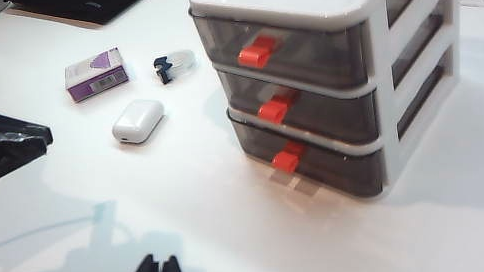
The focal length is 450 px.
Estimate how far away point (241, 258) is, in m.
0.33
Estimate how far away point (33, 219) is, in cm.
43.1
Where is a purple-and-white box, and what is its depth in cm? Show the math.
Pixel: (100, 73)
Opposite edges: (66, 87), (122, 64)
Apparent span = √((122 - 66)² + (87 - 64)²) = 61 px
True span ≈ 7.5 cm
Depth = focal length × true span / apparent span = 450 × 7.5 / 61 = 55.3 cm
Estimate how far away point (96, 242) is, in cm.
38.3
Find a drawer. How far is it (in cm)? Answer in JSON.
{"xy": [344, 119], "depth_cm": 29.4}
